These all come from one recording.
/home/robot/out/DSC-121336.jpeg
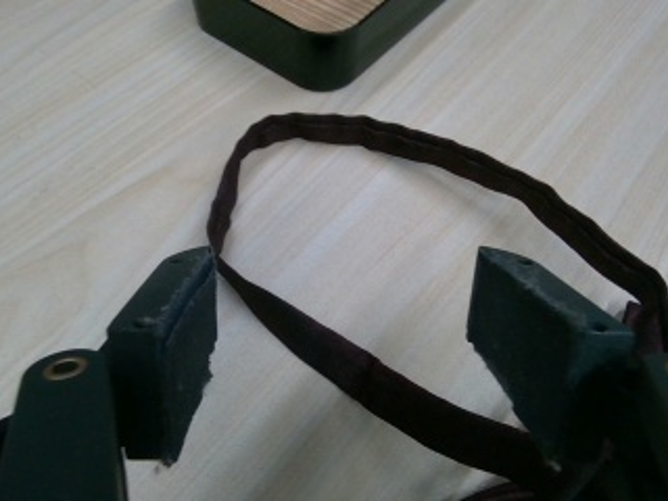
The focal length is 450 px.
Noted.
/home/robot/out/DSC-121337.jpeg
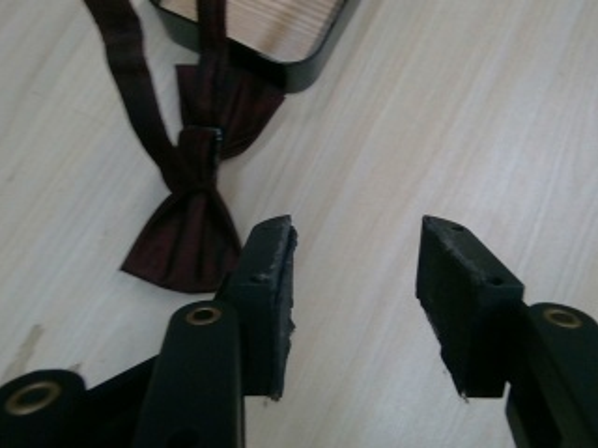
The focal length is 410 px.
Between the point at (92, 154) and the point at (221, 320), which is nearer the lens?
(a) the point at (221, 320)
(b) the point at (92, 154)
a
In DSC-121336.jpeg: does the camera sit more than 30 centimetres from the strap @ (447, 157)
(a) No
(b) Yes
a
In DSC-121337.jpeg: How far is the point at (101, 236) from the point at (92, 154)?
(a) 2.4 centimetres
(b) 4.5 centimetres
b
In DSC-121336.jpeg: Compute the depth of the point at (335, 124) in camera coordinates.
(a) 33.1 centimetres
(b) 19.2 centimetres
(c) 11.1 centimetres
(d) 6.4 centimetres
b
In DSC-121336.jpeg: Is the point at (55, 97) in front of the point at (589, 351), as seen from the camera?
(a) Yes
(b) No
b
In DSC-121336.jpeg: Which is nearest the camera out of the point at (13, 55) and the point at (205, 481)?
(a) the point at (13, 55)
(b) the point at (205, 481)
b
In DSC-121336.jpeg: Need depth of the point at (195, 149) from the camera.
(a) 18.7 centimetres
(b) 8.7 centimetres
a
